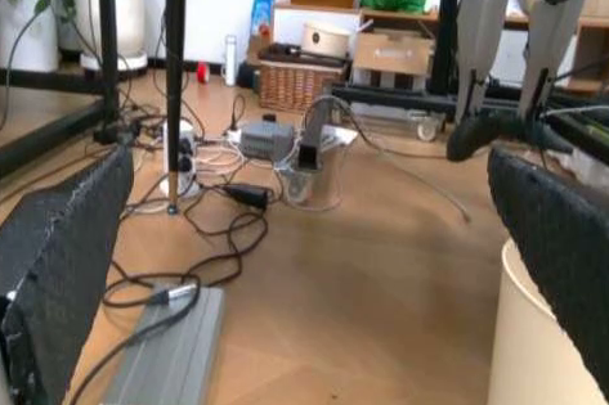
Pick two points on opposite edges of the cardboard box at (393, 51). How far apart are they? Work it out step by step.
Actual size ≈ 20.2 cm
Edge pixels: (392, 72), (396, 31)
Apparent size = √((396 − 392)² + (72 − 31)²) = 41 px
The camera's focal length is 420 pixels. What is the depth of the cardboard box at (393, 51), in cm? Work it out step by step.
Depth = focal length × actual size ÷ apparent size = 420 × 20.2 ÷ 41 = 206.9 cm
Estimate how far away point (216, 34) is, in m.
2.772
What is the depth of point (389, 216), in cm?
124.9
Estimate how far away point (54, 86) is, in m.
1.857
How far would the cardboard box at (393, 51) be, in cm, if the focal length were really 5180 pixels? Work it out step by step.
Depth = focal length × actual size ÷ apparent size = 5180 × 20.2 ÷ 41 = 2552.1 cm
